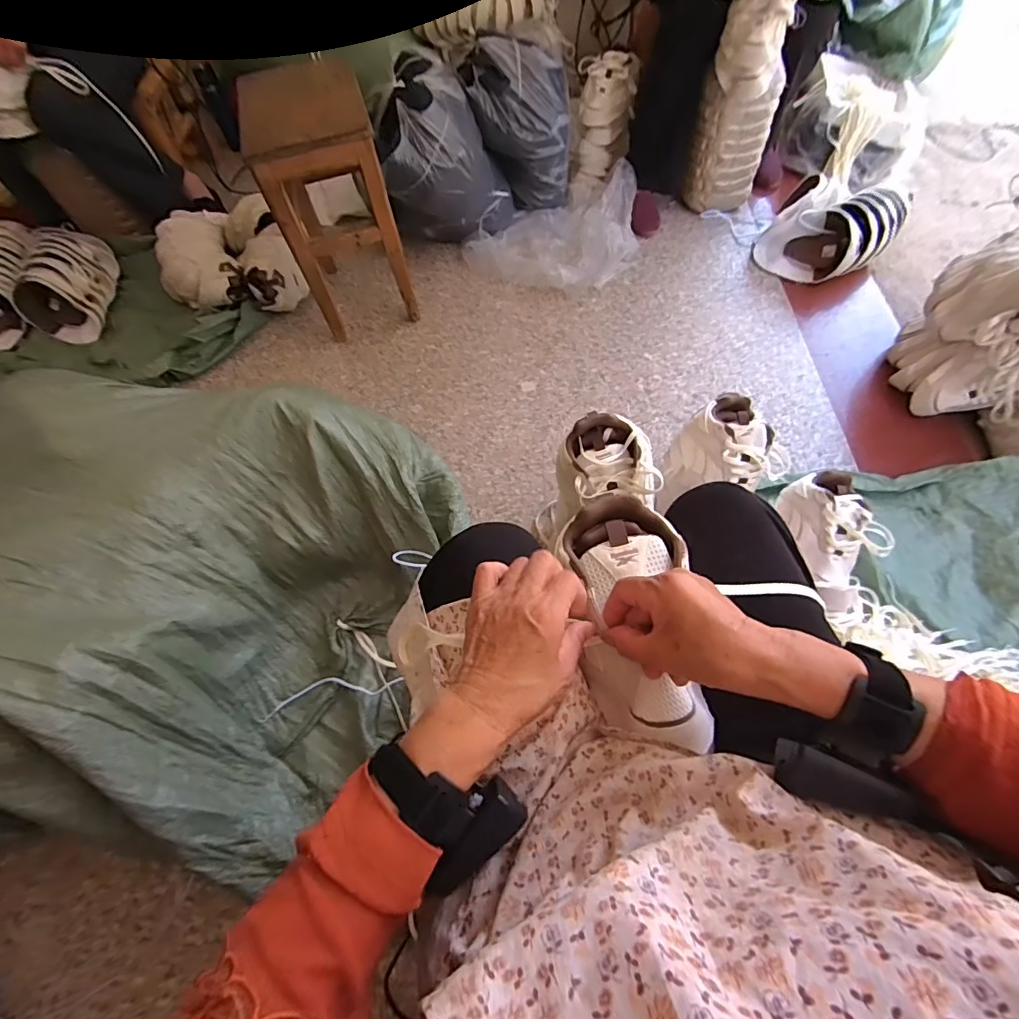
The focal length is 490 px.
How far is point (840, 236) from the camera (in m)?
1.115
